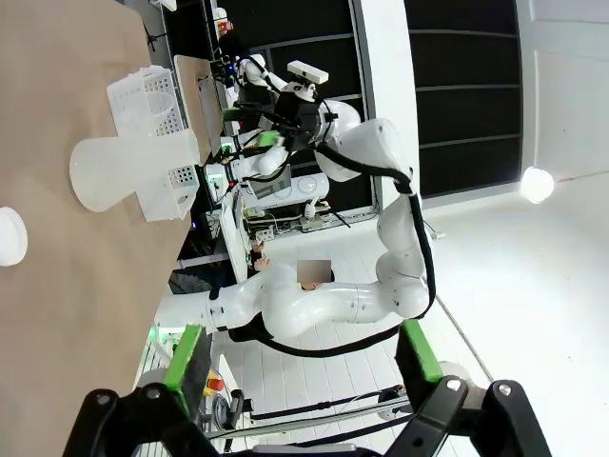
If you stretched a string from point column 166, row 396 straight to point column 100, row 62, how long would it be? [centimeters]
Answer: Approximately 59.4 cm.
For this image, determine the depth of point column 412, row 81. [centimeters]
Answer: I'd estimate 420.2 cm.
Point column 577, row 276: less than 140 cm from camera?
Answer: No.
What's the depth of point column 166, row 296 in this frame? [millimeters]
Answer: Its depth is about 863 mm.
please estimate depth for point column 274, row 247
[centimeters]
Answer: Depth: 494.9 cm.
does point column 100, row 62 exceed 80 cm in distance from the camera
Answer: No.
